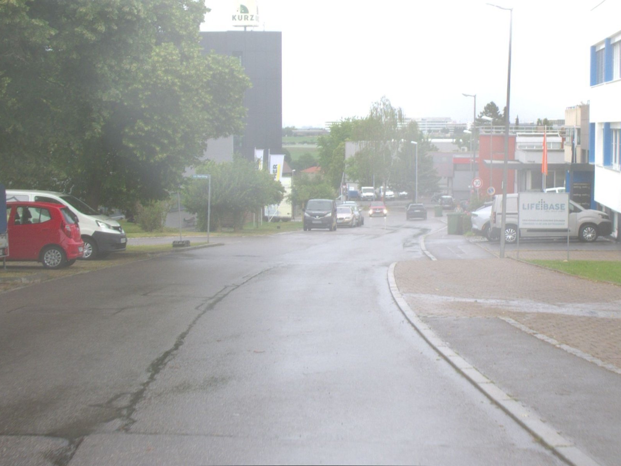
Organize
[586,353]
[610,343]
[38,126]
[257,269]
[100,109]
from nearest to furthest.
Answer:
[586,353] → [610,343] → [38,126] → [100,109] → [257,269]

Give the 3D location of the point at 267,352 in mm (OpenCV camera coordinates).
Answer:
(-468, 1280, 14424)

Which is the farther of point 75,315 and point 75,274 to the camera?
point 75,274

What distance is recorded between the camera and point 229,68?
127 feet

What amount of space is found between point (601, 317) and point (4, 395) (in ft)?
32.9

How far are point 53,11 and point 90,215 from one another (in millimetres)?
10222

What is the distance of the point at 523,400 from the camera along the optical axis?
35.9 feet

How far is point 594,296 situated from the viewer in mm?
22309

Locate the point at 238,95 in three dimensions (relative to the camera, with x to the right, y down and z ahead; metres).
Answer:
(-2.12, -4.00, 38.87)

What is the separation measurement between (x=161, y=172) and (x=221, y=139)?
1983 millimetres

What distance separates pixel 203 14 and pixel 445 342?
85.1 ft

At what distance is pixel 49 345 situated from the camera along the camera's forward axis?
14.7 meters

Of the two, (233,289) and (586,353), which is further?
(233,289)

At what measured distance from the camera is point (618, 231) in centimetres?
4732

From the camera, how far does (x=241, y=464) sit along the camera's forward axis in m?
8.03

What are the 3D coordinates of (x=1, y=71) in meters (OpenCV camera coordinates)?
(-6.01, -3.13, 25.82)

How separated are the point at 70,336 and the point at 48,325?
1.45 m

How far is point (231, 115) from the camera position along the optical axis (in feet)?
128

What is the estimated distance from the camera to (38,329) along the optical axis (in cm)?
1662

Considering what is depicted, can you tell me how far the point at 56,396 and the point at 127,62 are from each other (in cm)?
1493

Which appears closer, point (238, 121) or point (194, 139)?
point (194, 139)

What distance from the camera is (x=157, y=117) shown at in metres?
34.4

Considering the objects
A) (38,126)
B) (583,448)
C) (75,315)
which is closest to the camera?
(583,448)
